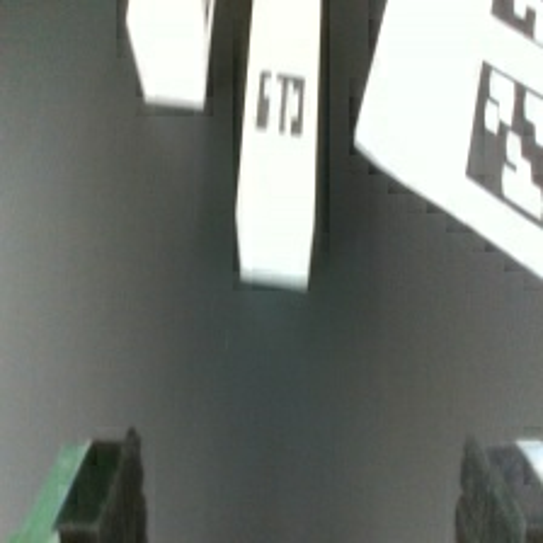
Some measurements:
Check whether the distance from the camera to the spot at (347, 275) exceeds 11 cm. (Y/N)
Y.

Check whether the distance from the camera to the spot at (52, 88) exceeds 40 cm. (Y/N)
N.

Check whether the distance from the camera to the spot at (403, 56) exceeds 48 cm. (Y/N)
N.

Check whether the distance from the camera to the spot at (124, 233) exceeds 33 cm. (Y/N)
N.

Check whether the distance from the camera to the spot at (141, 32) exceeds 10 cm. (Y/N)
Y.

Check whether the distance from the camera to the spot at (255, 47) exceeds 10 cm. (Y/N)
Y.

